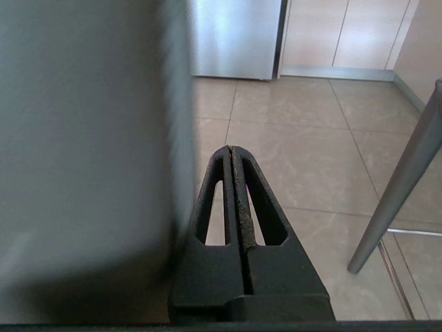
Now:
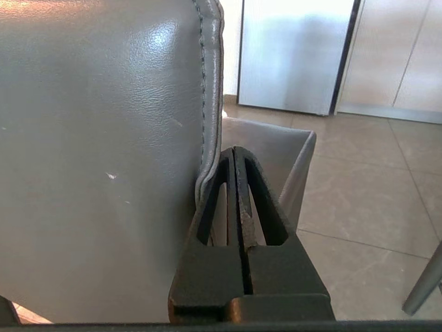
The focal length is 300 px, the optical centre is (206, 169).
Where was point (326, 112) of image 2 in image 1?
[269, 77]
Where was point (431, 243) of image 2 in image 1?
[371, 200]
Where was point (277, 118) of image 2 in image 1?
[221, 86]
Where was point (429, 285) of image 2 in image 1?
[371, 244]
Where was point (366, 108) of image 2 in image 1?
[307, 70]
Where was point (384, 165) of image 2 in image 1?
[327, 126]
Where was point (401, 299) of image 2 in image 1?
[346, 260]
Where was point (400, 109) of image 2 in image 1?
[339, 69]
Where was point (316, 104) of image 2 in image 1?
[259, 69]
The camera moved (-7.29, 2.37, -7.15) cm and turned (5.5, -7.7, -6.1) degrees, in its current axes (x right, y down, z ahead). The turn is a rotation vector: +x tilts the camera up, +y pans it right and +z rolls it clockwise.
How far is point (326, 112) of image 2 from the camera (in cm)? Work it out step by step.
Match in image 1: (269, 77)
Lens distortion: small
With the camera's turn undone = (269, 77) rotated by (-5.5, 7.7, 6.1) degrees = (319, 114)
Shift in x = 319 - 326 = -7 px, too small to triangulate
Depth ≈ 197.1 cm
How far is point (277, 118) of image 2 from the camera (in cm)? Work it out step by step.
Match in image 1: (221, 86)
Lens distortion: small
With the camera's turn undone = (221, 86) rotated by (-5.5, 7.7, 6.1) degrees = (268, 119)
Shift in x = 268 - 277 = -9 px, too small to triangulate
Depth ≈ 196.5 cm
